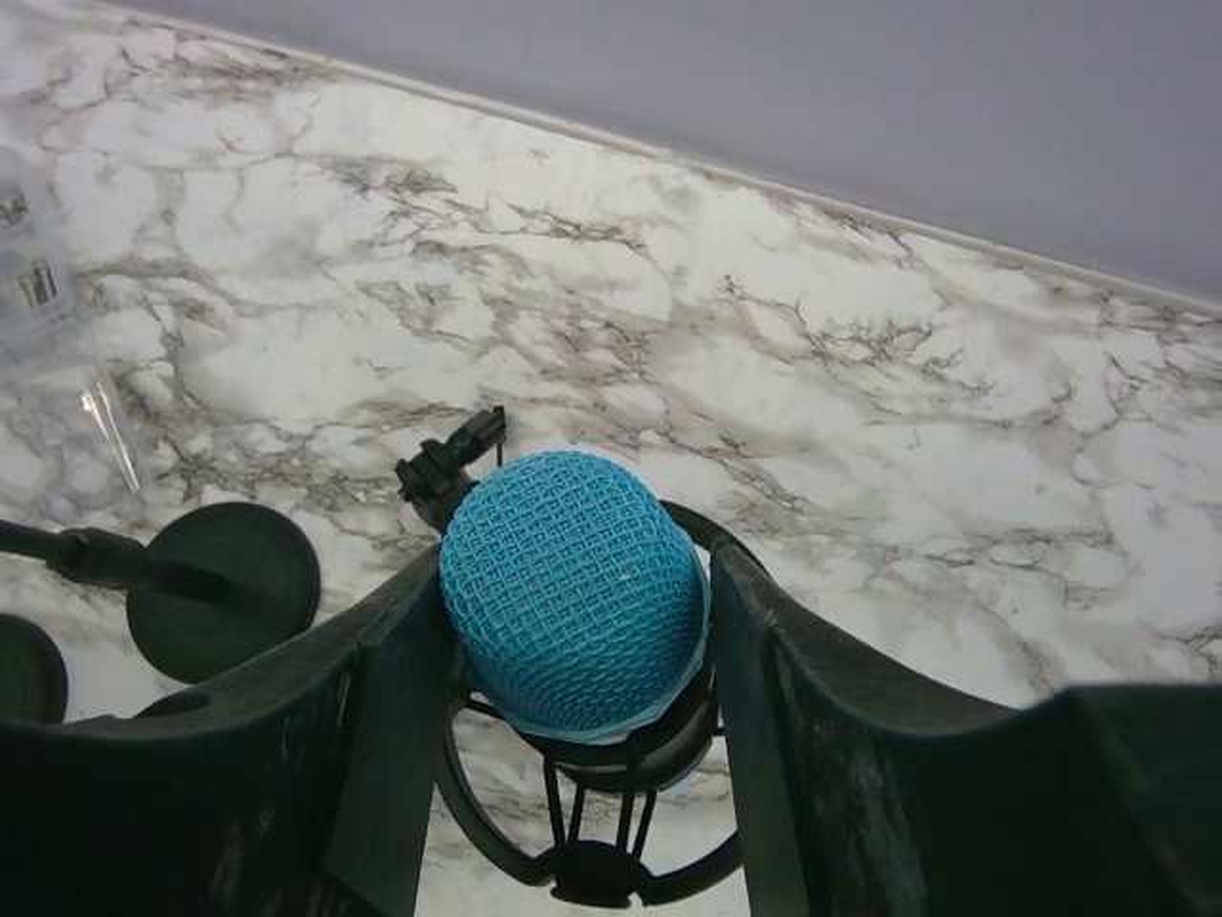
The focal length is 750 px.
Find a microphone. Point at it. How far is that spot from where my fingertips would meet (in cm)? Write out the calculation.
Where the fingertips would meet: at (585, 561), depth ≈ 14.9 cm
Microphone: at (575, 583), depth ≈ 11.1 cm
Ahead = object depth − fingertip depth = 11.1 − 14.9 = -3.8 cm
Right of the fingertips ≈ 0.0 cm
Down from the fingertips ≈ -0.2 cm
Straight-line distance = √(ahead² + right² + down²) = √((-3.8)² + 0.0² + (-0.2)²) = 3.8 cm
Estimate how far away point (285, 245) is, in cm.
52.4
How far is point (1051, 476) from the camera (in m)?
0.495
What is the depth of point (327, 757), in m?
0.079
